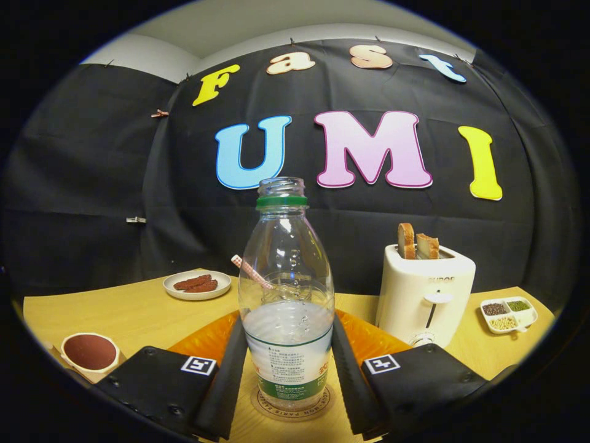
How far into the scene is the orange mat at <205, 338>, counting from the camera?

88 mm

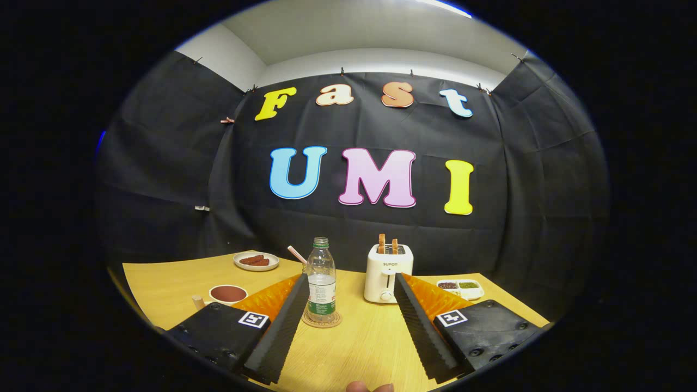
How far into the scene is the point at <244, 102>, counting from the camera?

1069 mm

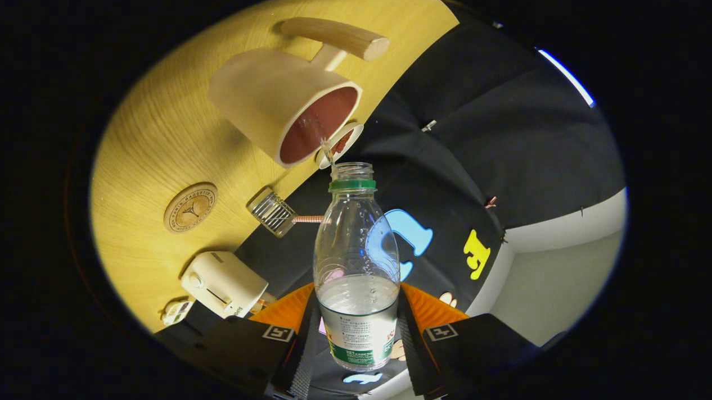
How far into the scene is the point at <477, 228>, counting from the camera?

1056 mm

